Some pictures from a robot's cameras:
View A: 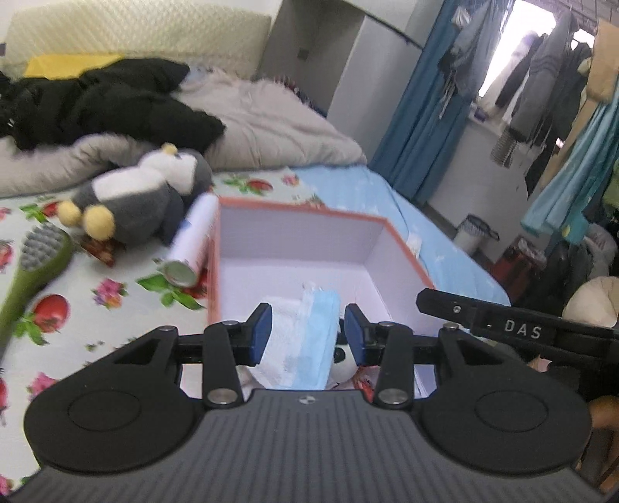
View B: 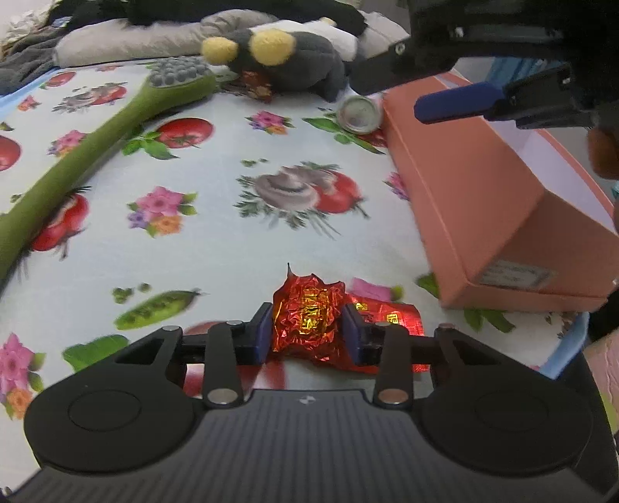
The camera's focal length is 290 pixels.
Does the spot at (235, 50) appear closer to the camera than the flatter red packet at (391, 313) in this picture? Nope.
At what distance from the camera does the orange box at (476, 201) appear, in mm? 186
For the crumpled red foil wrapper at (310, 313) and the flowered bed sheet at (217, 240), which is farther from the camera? flowered bed sheet
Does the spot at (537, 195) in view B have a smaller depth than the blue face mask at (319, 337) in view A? Yep.
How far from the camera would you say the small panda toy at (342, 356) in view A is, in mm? 336
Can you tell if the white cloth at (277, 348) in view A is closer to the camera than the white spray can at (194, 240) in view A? Yep.
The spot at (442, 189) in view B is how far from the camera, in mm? 235
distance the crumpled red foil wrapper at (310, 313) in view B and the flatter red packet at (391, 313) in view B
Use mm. 50
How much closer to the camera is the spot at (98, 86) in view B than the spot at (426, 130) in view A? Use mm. 1758
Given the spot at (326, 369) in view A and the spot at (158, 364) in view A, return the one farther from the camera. spot at (326, 369) in view A
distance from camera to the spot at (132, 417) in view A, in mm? 44
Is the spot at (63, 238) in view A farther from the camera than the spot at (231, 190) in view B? Yep.
